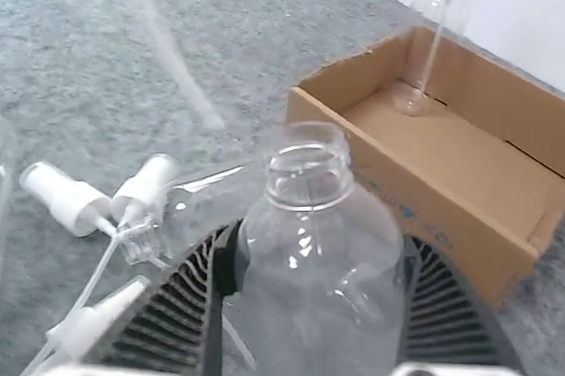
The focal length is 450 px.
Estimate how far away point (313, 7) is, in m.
0.461
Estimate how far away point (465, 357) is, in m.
0.079
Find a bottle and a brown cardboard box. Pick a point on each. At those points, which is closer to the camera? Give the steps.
Bottle: pixel (319, 259), depth ≈ 10.8 cm
Brown cardboard box: pixel (478, 176), depth ≈ 31.9 cm
Comparison: 10.8 < 31.9
Answer: bottle
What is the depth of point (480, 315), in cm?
8.9
